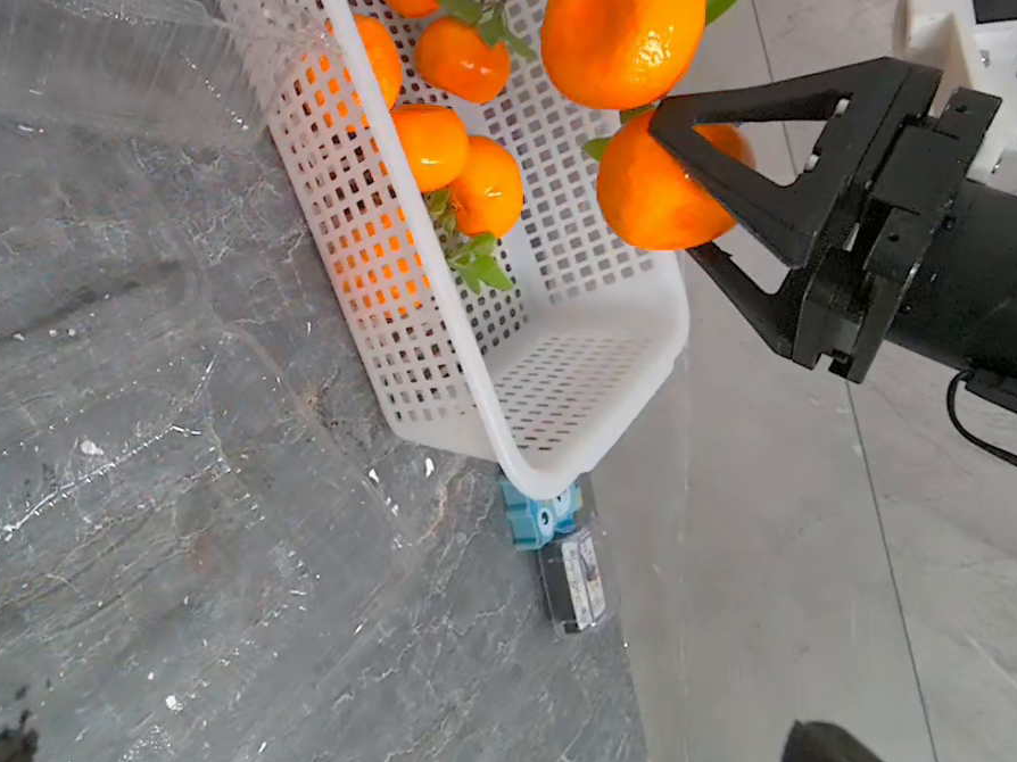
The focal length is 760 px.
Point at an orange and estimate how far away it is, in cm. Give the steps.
Pixel: (629, 0)
Endpoints: (547, 2), (700, 40)
Size in pixels = sqrt((700 - 547)^2 + (40 - 2)^2) = 158 px
Real size: about 5.8 cm
Distance = focal length * real size / size in pixels = 760 * 5.8 / 158 = 27.9 cm
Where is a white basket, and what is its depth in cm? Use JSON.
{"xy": [523, 374], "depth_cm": 49.7}
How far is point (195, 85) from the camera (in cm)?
38.8
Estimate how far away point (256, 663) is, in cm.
35.2
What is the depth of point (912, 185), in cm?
23.2
